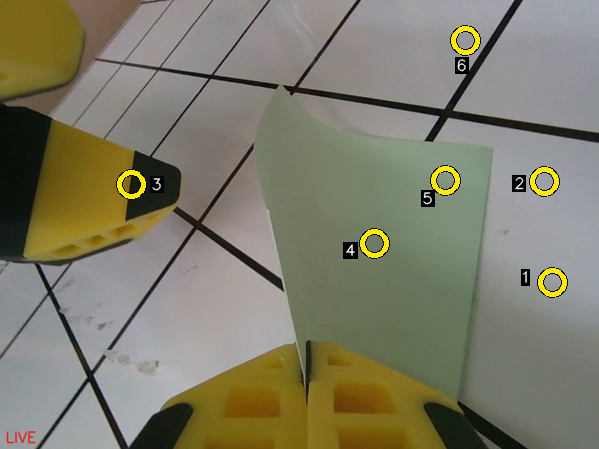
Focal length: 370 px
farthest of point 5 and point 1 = point 5
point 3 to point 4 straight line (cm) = 9.9
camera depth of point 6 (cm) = 17.2
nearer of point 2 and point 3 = point 2
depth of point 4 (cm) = 14.4
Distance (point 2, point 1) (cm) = 3.6
